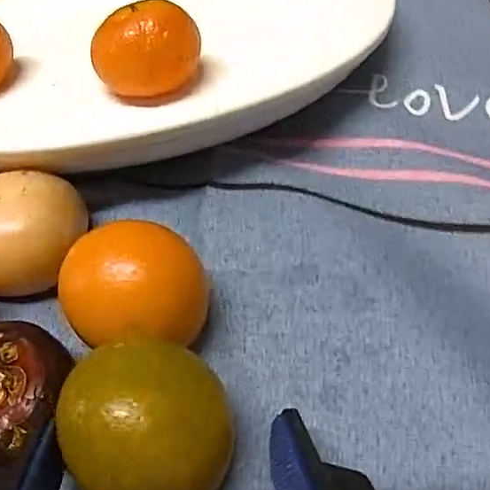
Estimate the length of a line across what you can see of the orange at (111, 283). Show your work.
Real span ~ 3.8 cm
Edge pixels: (57, 284), (206, 282)
Span in the image = sqrt((206 - 57)**2 + (284 - 282)**2) = 149 px
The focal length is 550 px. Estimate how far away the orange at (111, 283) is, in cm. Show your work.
Distance from the camera = focal length * real span / span in the image = 550 * 3.8 / 149 = 14.0 cm
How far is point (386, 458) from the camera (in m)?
0.116
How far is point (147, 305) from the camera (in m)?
0.127
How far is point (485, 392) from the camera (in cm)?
12.0
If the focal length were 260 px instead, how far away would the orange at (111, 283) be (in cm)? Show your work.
Distance from the camera = focal length * real span / span in the image = 260 * 3.8 / 149 = 6.6 cm
